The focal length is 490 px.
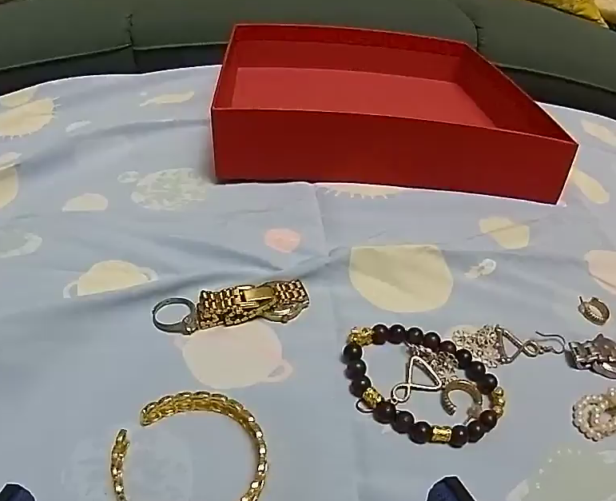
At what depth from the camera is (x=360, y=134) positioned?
28.9 cm

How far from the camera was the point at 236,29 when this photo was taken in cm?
45.3

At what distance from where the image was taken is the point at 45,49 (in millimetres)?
870

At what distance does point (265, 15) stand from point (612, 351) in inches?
35.03

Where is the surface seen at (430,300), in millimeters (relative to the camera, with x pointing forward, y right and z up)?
(234, 59, -22)

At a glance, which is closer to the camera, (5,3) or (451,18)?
(451,18)

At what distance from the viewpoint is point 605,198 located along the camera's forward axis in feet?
1.13

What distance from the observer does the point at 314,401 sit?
0.603ft

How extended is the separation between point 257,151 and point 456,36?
829mm

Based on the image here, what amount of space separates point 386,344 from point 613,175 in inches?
12.55

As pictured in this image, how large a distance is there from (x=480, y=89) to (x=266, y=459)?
0.41m

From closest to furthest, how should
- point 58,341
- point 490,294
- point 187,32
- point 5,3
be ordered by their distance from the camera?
1. point 58,341
2. point 490,294
3. point 187,32
4. point 5,3

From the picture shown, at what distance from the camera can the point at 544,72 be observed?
37.03 inches

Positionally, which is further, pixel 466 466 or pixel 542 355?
pixel 542 355

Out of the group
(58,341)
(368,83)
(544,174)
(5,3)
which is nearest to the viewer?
(58,341)

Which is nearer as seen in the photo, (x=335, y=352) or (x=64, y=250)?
(x=335, y=352)

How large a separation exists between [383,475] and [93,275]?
167 millimetres

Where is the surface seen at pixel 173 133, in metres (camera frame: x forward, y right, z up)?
(0.360, -0.098, 0.092)

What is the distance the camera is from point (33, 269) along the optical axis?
0.23m

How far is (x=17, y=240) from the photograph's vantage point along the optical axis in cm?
25.3

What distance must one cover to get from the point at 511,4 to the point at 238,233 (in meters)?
1.16

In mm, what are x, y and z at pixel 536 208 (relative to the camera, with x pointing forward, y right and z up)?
(313, 156, 35)

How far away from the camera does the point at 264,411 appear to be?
0.18 meters
